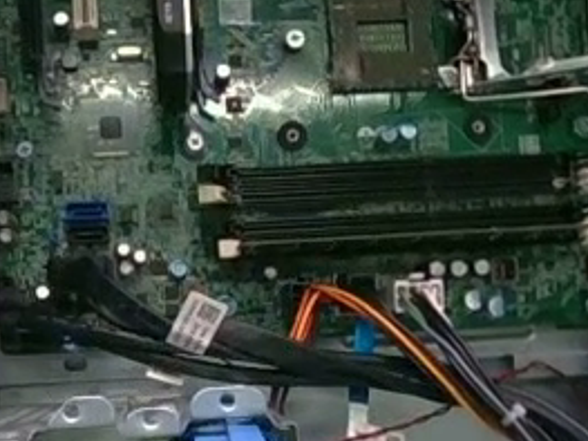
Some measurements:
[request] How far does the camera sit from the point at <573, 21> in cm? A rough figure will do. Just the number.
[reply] 38
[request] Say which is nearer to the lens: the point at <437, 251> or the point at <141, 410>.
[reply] point at <141, 410>
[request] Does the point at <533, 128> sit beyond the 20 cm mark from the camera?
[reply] Yes.
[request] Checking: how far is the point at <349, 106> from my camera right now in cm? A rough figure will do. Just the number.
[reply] 37
